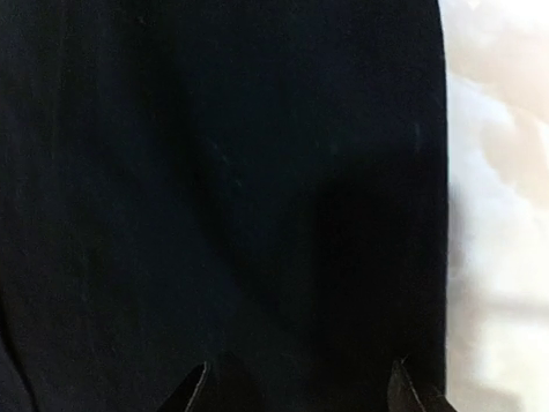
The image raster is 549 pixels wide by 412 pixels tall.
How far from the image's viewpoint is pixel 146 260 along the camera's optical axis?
116mm

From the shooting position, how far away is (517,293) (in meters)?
0.089

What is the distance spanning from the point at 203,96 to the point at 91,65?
0.148 ft

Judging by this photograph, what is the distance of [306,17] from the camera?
3.75 inches

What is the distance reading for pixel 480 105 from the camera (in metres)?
0.086

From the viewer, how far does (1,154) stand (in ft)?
0.435

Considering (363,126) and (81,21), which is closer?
(363,126)

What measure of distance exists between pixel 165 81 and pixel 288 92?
0.122 feet

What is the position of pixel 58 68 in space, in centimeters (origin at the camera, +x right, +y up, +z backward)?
(-7.7, 4.7, -12.0)

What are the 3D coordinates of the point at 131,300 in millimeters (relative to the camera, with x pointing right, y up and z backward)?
(-46, -31, -120)

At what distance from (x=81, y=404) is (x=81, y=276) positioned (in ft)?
0.193

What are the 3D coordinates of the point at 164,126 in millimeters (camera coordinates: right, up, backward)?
(-32, 23, -110)

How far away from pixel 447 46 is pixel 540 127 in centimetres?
3.2

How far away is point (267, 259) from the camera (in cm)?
10.6

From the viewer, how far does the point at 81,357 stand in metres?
0.131

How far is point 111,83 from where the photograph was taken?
0.373 feet

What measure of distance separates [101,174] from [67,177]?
1.6 cm

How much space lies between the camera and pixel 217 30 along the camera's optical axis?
0.102 metres

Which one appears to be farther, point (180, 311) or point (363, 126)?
point (180, 311)

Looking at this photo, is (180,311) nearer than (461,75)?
No

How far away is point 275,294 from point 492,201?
0.062 m
